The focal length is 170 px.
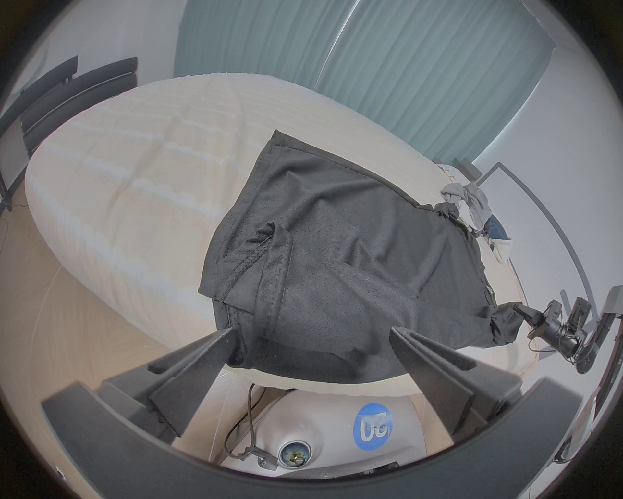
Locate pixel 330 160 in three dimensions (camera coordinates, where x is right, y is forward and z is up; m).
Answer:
(0.034, 0.269, 0.154)

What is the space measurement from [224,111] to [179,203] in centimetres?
27.0

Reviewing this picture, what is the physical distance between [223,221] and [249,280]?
0.186 ft

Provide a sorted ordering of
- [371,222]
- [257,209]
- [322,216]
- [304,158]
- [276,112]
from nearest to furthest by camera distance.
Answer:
1. [257,209]
2. [322,216]
3. [371,222]
4. [304,158]
5. [276,112]

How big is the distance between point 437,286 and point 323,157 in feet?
0.90

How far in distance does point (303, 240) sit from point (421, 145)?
73.42 inches

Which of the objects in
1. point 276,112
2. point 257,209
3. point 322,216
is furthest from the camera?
point 276,112

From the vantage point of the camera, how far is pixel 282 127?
0.964 ft

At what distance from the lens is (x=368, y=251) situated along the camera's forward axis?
172mm

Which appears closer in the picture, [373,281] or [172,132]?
[373,281]

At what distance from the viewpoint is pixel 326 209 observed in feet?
0.61

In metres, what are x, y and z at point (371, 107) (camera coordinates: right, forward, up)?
(0.530, 1.147, 1.243)

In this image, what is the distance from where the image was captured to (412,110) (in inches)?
41.98

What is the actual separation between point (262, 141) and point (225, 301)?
0.25 metres

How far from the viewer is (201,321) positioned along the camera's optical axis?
0.10 metres

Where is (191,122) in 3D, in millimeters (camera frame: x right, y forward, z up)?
(-197, 201, 211)

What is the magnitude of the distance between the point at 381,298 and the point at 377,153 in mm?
468

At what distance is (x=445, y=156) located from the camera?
4.249ft

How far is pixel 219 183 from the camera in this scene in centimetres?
15.9

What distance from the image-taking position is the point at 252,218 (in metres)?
0.15

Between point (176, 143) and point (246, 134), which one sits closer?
point (176, 143)

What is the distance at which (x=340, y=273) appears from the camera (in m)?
0.14

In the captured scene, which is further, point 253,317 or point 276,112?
point 276,112
